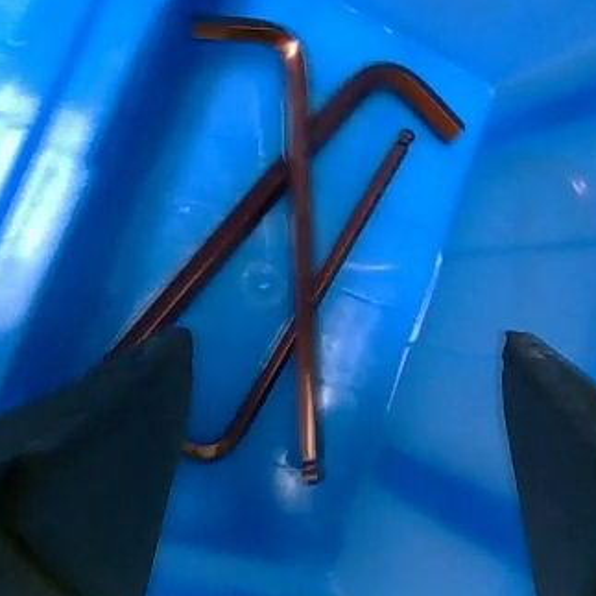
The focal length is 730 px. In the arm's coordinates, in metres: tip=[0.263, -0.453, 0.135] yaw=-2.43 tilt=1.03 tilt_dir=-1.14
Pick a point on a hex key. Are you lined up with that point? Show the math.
Hex key: at (229, 441)
Where the gripper would land if lowered straight down: (222, 339)
Gap right in the picture ≈ 0.002 m
Gap up in the picture ≈ -0.035 m
Picture right, in the arm's axes = (cos(yaw), sin(yaw)) = (cos(-2.43), sin(-2.43)) = (-0.757, -0.653)
Picture up, in the arm's axes = (-sin(yaw), cos(yaw)) = (0.653, -0.757)
Move = gap right * picture right + gap up * picture up = 0.002 * (-0.757, -0.653) + (-0.035) * (0.653, -0.757) = (-0.024, 0.025) m
New position = tip + move = (0.263, -0.453) + (-0.024, 0.025) = (0.239, -0.428) m
Length of the move = sqrt((-0.024)^2 + 0.025^2) = 0.035 m
Lined up (within 0.02 m)? 0.035 >= 0.02, so no
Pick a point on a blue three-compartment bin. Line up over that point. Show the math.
Blue three-compartment bin: at (58, 146)
Where the gripper would land if lowered straight down: (222, 339)
Gap right in the picture ≈ -0.056 m
Gap up in the picture ≈ 0.038 m
Picture right, in the arm's axes = (cos(yaw), sin(yaw)) = (cos(-2.43), sin(-2.43)) = (-0.757, -0.653)
Picture up, in the arm's axes = (-sin(yaw), cos(yaw)) = (0.653, -0.757)
Move = gap right * picture right + gap up * picture up = -0.056 * (-0.757, -0.653) + 0.038 * (0.653, -0.757) = (0.067, 0.008) m
New position = tip + move = (0.263, -0.453) + (0.067, 0.008) = (0.330, -0.445) m
Length of the move = sqrt(0.067^2 + 0.008^2) = 0.067 m
Lined up to begin with (within 0.02 m)? 0.067 >= 0.02, so no
